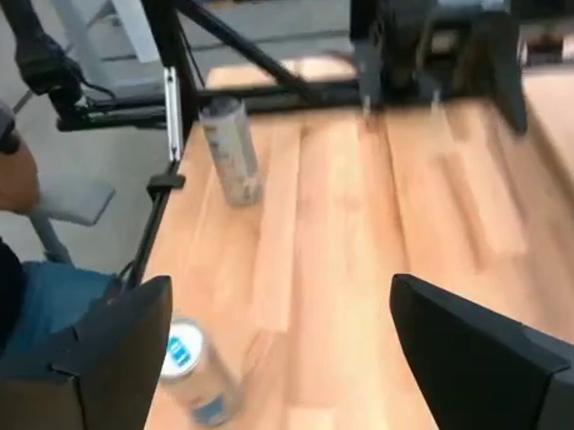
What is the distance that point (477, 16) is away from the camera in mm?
287

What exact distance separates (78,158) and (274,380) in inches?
74.80

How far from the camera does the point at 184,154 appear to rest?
67.8 cm

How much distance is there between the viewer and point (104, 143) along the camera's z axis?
6.539 ft

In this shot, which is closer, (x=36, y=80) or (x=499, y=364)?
(x=499, y=364)

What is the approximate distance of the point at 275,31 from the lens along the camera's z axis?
2.761 m

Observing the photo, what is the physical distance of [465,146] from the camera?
0.616 metres

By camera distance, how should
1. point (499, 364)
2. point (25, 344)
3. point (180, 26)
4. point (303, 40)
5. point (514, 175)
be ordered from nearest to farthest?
point (499, 364), point (514, 175), point (180, 26), point (25, 344), point (303, 40)

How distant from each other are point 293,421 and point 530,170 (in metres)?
0.448

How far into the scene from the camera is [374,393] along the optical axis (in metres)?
0.401

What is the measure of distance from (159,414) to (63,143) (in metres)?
2.045

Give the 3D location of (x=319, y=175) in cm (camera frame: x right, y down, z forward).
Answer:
(4.6, -5.8, 60.8)

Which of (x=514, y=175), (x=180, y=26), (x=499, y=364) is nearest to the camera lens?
(x=499, y=364)

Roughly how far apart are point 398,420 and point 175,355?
221 millimetres

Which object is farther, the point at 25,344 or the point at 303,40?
the point at 303,40

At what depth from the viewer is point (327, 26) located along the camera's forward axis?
2.685 m

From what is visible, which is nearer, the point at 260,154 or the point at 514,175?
the point at 514,175

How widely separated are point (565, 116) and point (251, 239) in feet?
1.451

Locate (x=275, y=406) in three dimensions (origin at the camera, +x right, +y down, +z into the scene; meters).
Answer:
(-0.012, 0.190, 0.399)

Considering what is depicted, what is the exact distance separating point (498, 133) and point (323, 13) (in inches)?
100.29

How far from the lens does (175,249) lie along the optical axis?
54.3 centimetres

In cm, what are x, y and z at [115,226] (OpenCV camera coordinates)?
(-69.6, 4.8, 158.6)

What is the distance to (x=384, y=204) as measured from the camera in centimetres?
56.0
